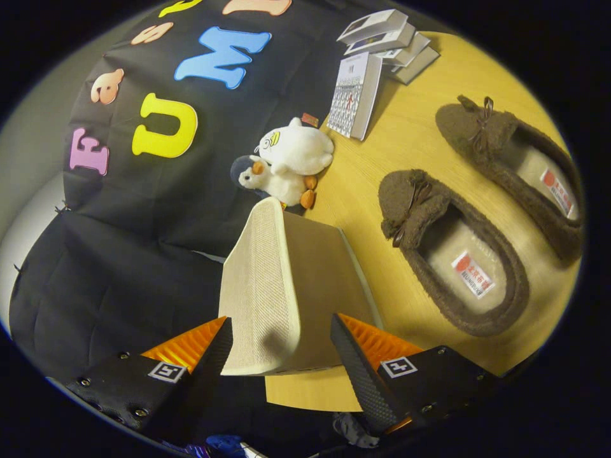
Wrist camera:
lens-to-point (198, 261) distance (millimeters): 982
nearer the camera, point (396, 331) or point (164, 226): point (396, 331)
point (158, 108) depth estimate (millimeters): 562
